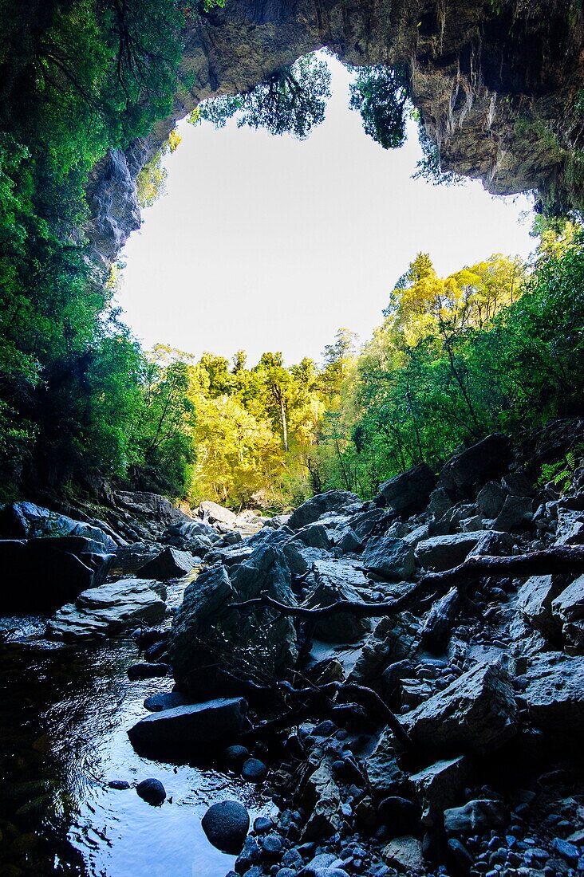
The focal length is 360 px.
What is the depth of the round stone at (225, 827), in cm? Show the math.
Opposite edges: (229, 800), (229, 854)
Actual size ≈ 31.1 cm
Size in the image = 854 − 800 = 54 px
Depth = focal length × actual size ÷ size in the image = 360 × 31.1 ÷ 54 = 207.3 cm
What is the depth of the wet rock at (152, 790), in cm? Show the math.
Opposite edges: (136, 792), (165, 792)
Actual size ≈ 19.4 cm
Size in the image = 165 − 136 = 29 px
Depth = focal length × actual size ÷ size in the image = 360 × 19.4 ÷ 29 = 240.8 cm
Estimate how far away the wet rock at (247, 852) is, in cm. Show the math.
Opposite edges: (256, 839), (239, 873)
Actual size ≈ 19.7 cm
Size in the image = √((256 − 239)² + (873 − 839)²) = 38 px
Depth = focal length × actual size ÷ size in the image = 360 × 19.7 ÷ 38 = 186.6 cm
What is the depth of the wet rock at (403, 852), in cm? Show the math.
Opposite edges: (382, 854), (422, 855)
Actual size ≈ 17.7 cm
Size in the image = √((422 − 382)² + (855 − 854)²) = 40 px
Depth = focal length × actual size ÷ size in the image = 360 × 17.7 ÷ 40 = 159.3 cm
